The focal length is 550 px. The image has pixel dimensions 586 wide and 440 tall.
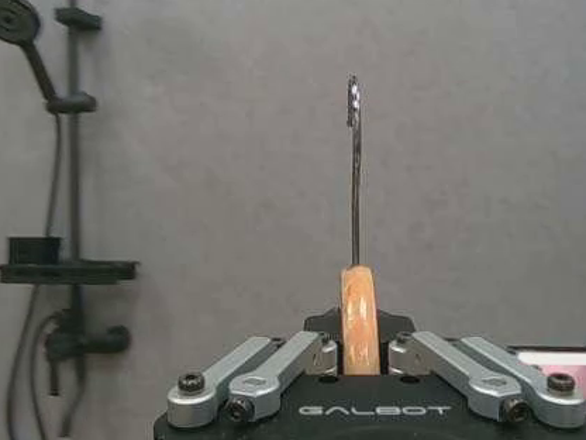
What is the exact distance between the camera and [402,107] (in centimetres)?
112.2

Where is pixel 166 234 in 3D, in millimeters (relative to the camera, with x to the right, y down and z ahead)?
(-278, 33, 1259)

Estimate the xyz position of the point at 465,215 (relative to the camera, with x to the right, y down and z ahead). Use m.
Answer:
(0.351, -0.010, 1.101)

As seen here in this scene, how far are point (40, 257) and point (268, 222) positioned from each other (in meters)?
0.492

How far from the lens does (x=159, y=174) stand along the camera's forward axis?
1.258m

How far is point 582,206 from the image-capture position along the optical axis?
1047mm

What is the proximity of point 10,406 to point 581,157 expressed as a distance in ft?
4.572

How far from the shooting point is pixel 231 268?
4.020 feet

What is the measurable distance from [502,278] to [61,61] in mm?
1094

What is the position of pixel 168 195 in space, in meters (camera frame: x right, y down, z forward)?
(-0.274, -0.055, 1.255)

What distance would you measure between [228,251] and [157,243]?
17.0 cm

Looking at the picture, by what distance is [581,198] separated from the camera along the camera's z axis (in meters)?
1.047

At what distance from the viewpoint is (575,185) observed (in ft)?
3.440

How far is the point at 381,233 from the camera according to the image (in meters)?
1.144

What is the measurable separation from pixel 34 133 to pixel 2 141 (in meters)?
0.089

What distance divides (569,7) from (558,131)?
245 mm

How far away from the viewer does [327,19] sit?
45.32 inches

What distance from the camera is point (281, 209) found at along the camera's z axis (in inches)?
46.96
